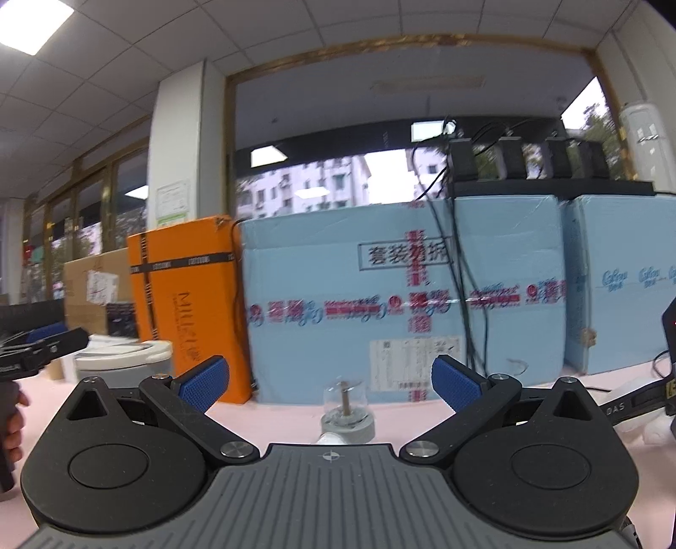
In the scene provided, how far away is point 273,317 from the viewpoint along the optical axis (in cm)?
46.7

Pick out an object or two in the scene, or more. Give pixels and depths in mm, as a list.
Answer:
- white-lidded grey container (127, 365): 177 mm

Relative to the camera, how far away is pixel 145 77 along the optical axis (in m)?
1.953

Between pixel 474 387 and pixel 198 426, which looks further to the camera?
pixel 474 387

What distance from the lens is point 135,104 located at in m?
2.308

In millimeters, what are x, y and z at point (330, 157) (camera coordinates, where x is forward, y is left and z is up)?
(3757, -25, 1564)

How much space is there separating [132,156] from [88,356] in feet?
11.850

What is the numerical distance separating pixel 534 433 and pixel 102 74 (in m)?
3.072

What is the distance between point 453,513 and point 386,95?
3.644m

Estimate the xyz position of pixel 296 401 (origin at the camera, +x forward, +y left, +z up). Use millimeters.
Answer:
(465, 49, -185)

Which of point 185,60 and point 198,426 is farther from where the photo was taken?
point 185,60

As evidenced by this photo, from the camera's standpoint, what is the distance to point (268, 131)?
3576mm

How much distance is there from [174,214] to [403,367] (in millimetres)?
2092

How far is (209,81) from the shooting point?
2.053 metres

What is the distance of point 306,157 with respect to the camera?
3.801m

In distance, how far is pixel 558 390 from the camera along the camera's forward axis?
69 millimetres

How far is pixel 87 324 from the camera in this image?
63.9 cm
